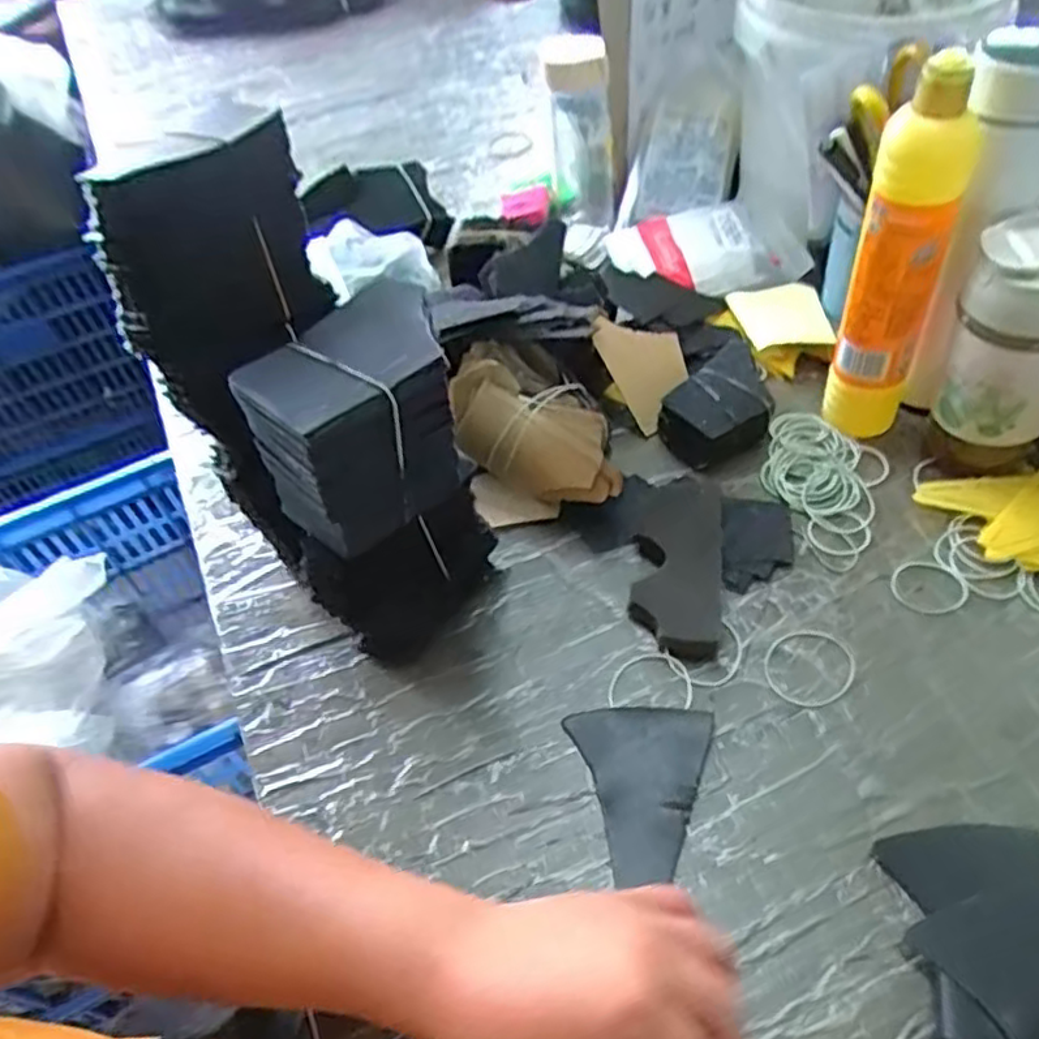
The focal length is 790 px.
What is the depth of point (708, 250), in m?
0.707
